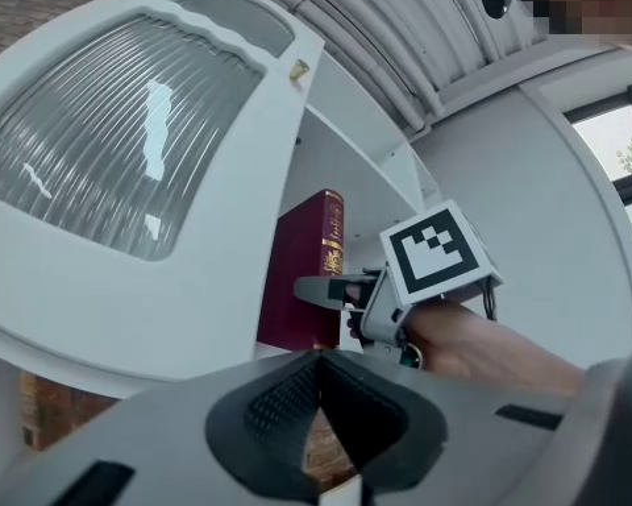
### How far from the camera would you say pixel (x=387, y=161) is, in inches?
Pixel (x=387, y=161) sits about 24.4 inches away.

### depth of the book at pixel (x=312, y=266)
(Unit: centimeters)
24.8 centimeters.

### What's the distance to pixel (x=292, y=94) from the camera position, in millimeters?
Approximately 200 millimeters.

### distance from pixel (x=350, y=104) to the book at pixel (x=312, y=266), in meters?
Straight line: 0.520 meters.

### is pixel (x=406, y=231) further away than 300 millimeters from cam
No

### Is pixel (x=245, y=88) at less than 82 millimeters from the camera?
No

